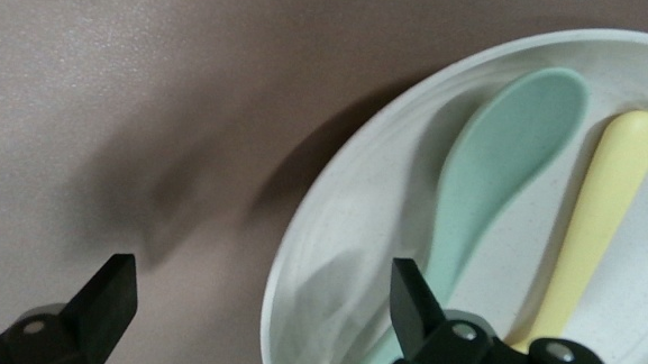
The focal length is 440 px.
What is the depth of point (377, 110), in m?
0.153
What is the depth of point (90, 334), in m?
0.117
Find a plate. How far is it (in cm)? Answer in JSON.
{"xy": [364, 215], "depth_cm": 16.0}
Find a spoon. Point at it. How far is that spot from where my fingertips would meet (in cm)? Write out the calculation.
Where the fingertips would meet: at (264, 282), depth ~ 16.4 cm
Spoon: at (519, 130), depth ~ 14.1 cm
Forward = object depth - fingertip depth = 14.1 - 16.4 = -2.3 cm
Right of the fingertips ~ 8.4 cm
Down from the fingertips ~ -5.8 cm
Distance = sqrt(forward**2 + right**2 + down**2) = sqrt((-2.3)**2 + 8.4**2 + (-5.8)**2) = 10.5 cm
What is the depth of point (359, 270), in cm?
16.8
